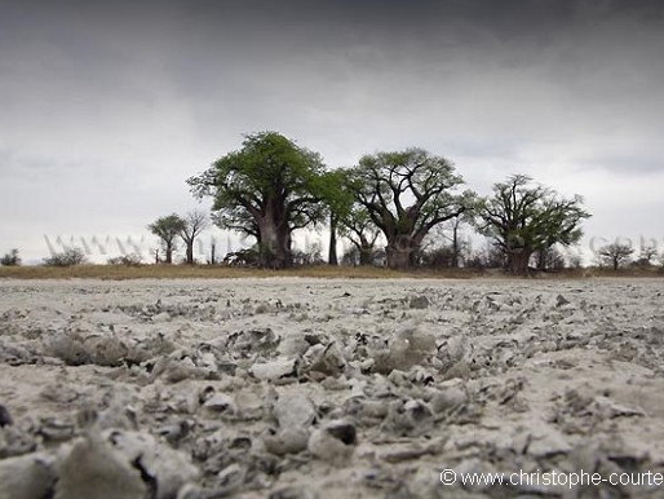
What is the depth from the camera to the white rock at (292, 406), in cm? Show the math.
Edges: (273, 408), (316, 408)
Actual span parallel to the image plane ≈ 18.9 cm
Apparent span = 316 − 273 = 43 px
Focal length ≈ 450 px
Distance = focal length × actual span ÷ apparent span = 450 × 18.9 ÷ 43 = 197.8 cm
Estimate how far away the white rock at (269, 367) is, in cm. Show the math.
Edges: (249, 372), (296, 362)
Actual span parallel to the image plane ≈ 29.8 cm
Apparent span = √((296 − 249)² + (372 − 362)²) = 48 px
Distance = focal length × actual span ÷ apparent span = 450 × 29.8 ÷ 48 = 279.4 cm
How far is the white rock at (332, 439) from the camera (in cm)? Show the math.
Edges: (307, 441), (357, 441)
Actual span parallel to the image plane ≈ 18.7 cm
Apparent span = 357 − 307 = 50 px
Distance = focal length × actual span ÷ apparent span = 450 × 18.7 ÷ 50 = 168.3 cm
